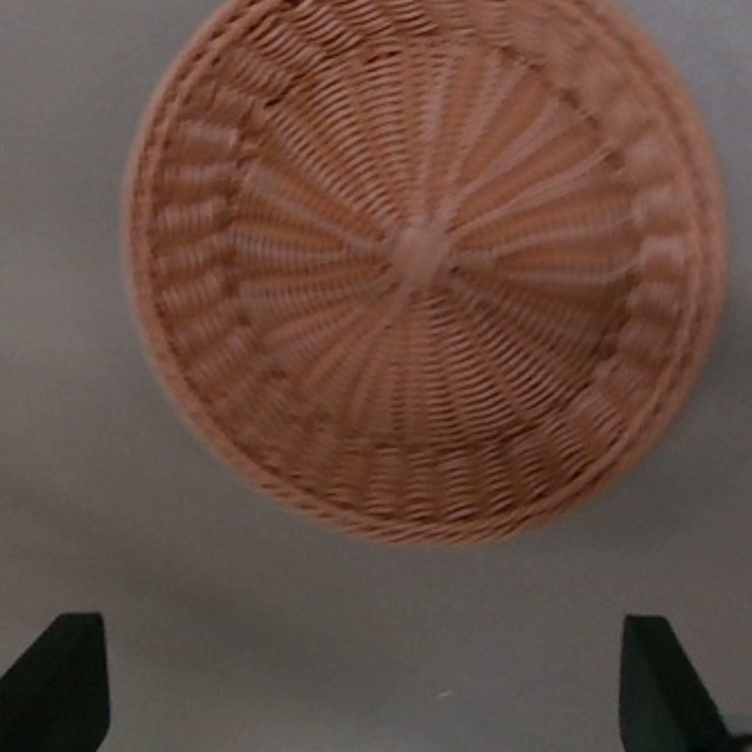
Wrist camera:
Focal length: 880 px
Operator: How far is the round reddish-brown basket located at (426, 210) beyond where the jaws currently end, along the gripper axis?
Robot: That'd be 0.305 m.
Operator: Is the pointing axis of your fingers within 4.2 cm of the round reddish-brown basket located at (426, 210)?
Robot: No
